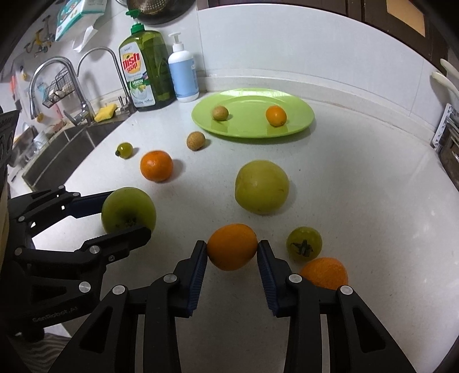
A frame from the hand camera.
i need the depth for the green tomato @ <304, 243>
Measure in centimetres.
12.3 cm
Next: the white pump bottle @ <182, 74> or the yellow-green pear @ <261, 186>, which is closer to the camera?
the yellow-green pear
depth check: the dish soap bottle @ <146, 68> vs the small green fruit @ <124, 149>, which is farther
the dish soap bottle
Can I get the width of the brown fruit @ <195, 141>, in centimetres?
2.8 cm
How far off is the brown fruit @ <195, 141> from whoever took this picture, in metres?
0.232 m
